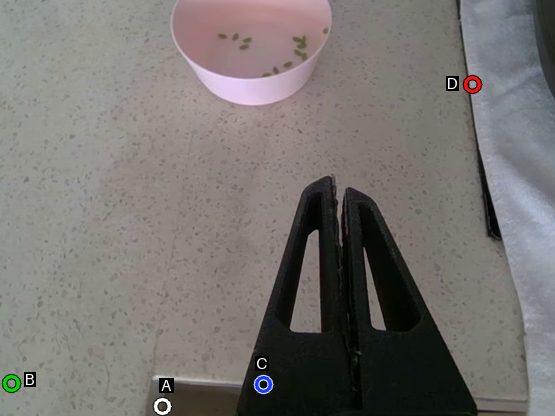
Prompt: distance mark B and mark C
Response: 27.4 centimetres.

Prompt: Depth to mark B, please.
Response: 28.4 centimetres.

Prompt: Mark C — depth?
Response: 7.6 centimetres.

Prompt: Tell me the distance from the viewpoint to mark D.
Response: 36.8 centimetres.

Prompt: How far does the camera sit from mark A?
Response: 27.6 centimetres.

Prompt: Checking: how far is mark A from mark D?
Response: 32.7 centimetres.

